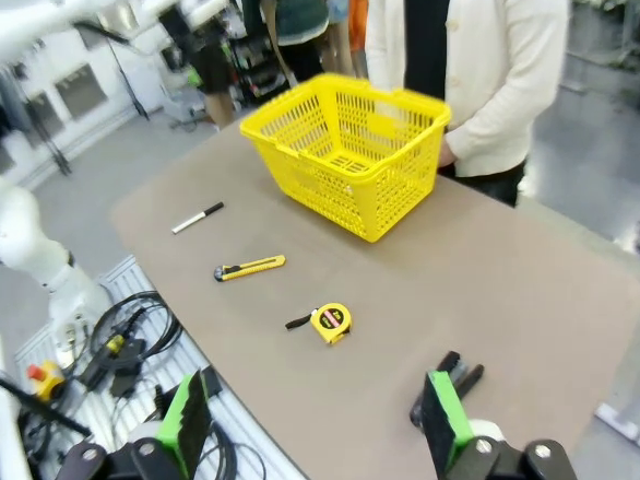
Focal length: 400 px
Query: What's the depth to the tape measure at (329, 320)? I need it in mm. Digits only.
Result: 613
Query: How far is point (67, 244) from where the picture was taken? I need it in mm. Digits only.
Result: 2588
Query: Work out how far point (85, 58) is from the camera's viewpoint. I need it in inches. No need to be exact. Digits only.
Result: 128
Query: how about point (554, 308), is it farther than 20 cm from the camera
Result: yep
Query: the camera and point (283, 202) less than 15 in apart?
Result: nope
